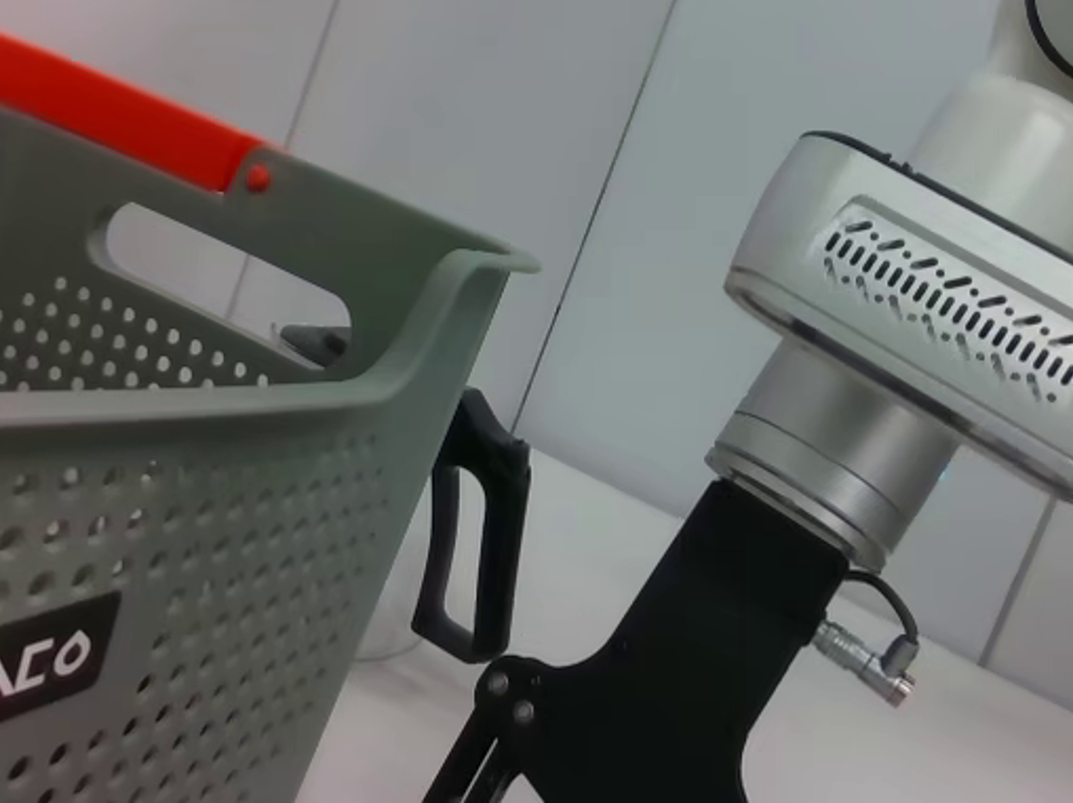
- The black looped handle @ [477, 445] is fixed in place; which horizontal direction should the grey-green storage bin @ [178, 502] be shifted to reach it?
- right
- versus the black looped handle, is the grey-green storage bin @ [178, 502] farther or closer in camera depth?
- closer
